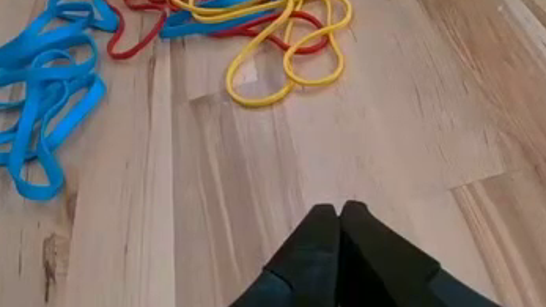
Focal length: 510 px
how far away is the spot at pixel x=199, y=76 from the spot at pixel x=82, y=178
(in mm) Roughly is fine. About 75 mm
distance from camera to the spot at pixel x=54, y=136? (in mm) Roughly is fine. About 247 mm
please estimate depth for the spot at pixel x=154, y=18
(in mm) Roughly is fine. About 306 mm
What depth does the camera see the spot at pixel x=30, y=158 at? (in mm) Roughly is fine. About 249 mm
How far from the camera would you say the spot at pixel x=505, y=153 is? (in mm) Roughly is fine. About 188 mm
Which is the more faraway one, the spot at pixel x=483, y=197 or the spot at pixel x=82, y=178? The spot at pixel x=82, y=178
